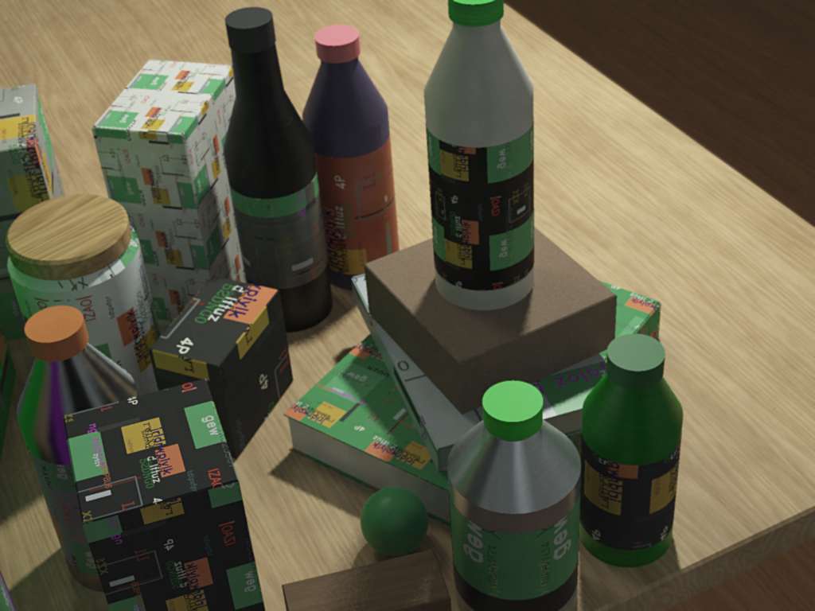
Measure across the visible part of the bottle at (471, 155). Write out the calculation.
True span ≈ 6.0 cm
Endpoints: (427, 155), (533, 155)
Apparent span = 533 − 427 = 106 px
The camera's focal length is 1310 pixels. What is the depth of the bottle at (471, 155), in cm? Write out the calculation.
Distance from the camera = focal length × true span / apparent span = 1310 × 6.0 / 106 = 74.2 cm
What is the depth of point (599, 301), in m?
0.79
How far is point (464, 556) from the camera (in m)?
0.69
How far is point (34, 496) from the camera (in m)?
0.82
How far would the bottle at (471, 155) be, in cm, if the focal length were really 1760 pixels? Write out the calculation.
Distance from the camera = focal length × true span / apparent span = 1760 × 6.0 / 106 = 99.6 cm
